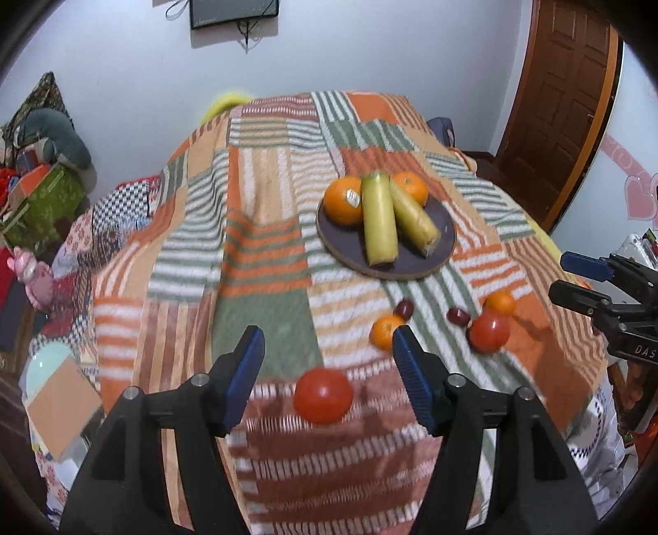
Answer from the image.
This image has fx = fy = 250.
Query: how far the spot at <152, 318> from the spot at <382, 77>
Report lengths in centimeters. Number only.
Result: 156.1
Query: If I'm looking through this camera, how far away is the spot at <382, 77> (centimeters)? Number only.
Result: 114.7
Query: Measure how far the spot at <167, 210> and the spot at <128, 367> are from each other. Report lengths in centimeters. Number only.
Result: 33.0
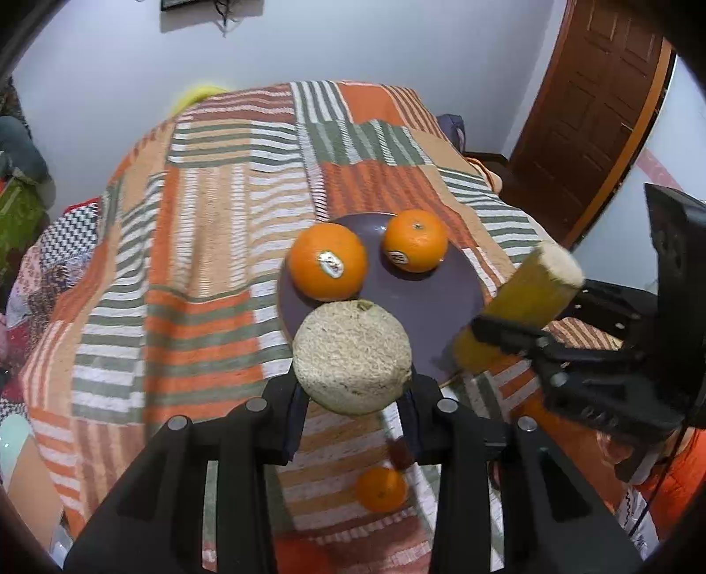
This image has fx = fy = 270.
Query: how far the spot at <398, 92> from the spot at <217, 125>
Report lengths in centimeters. Number only.
Result: 43.3
Query: If I'm looking through this camera, how far away is the spot at <392, 226> (centimeters)? Number only.
Result: 24.8
Query: Measure how far the spot at <577, 351> and the spot at <392, 226> are from each other. Report lengths in centimeters. Number only.
Result: 19.0
